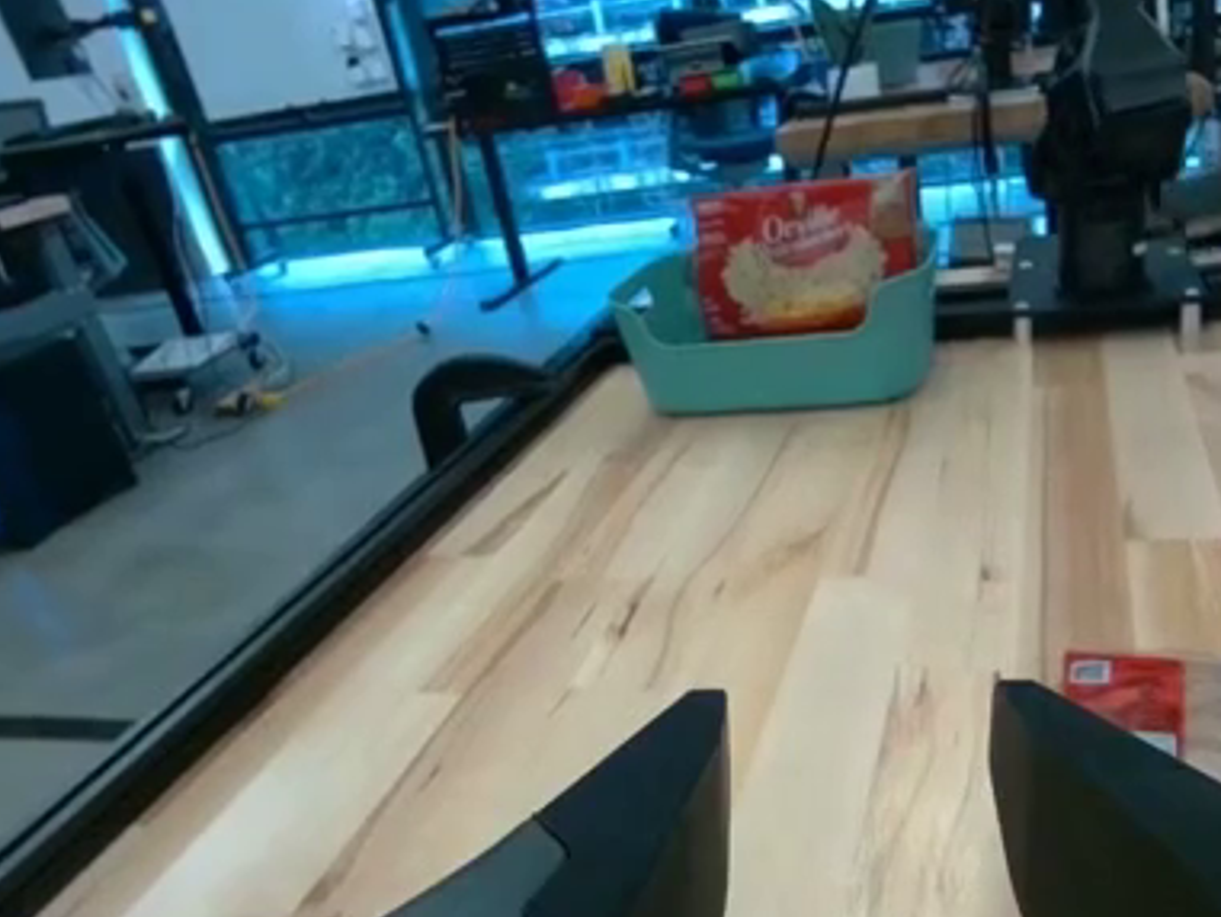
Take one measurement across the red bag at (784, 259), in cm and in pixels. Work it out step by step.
True size ~ 14.6 cm
Edge pixels: (695, 269), (915, 245)
Apparent size = sqrt((915 - 695)**2 + (269 - 245)**2) = 221 px
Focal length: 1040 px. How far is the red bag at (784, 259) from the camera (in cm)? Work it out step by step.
Distance from the camera = focal length * true size / apparent size = 1040 * 14.6 / 221 = 68.7 cm
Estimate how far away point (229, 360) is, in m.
4.169
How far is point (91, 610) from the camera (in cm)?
263.5
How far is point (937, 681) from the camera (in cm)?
38.7
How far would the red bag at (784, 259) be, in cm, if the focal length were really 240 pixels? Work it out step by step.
Distance from the camera = focal length * true size / apparent size = 240 * 14.6 / 221 = 15.9 cm
